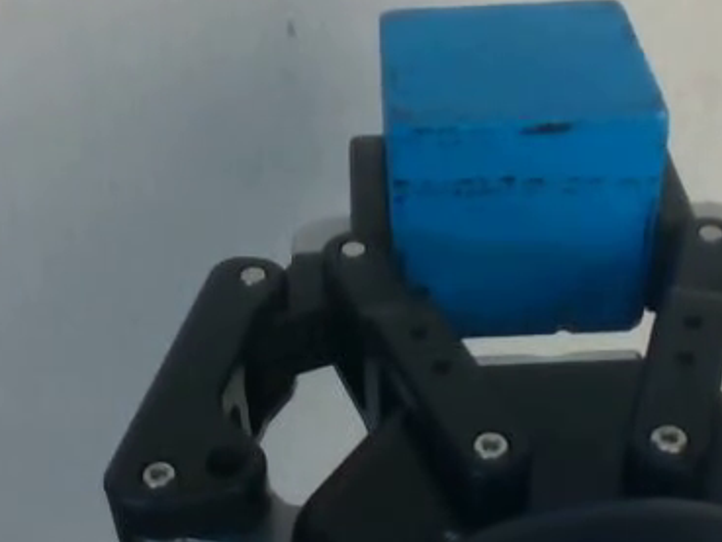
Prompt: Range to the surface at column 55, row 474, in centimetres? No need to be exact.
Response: 48 cm.

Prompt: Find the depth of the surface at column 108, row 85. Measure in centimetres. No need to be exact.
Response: 39 cm.

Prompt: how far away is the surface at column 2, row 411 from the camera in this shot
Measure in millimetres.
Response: 460 mm.

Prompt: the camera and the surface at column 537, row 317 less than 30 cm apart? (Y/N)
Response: Y.

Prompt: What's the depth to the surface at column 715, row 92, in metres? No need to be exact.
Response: 0.40 m.

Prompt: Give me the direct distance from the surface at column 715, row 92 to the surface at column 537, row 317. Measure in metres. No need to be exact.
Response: 0.23 m.

